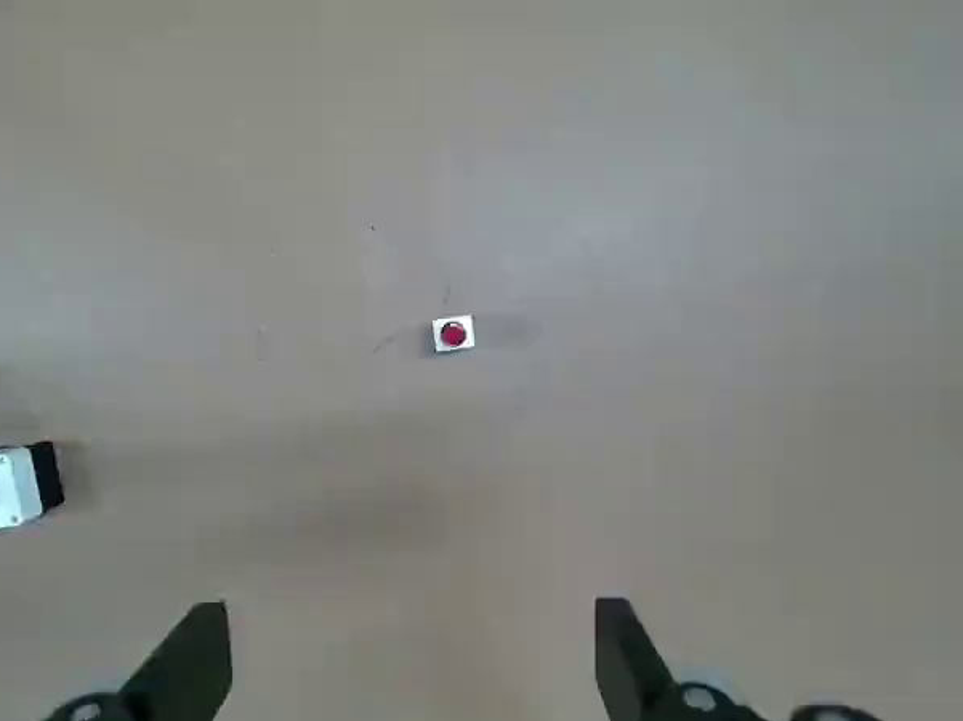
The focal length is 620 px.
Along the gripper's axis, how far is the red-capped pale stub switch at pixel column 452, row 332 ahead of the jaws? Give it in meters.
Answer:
0.42 m
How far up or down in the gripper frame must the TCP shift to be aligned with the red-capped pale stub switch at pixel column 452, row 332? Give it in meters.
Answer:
0.06 m up
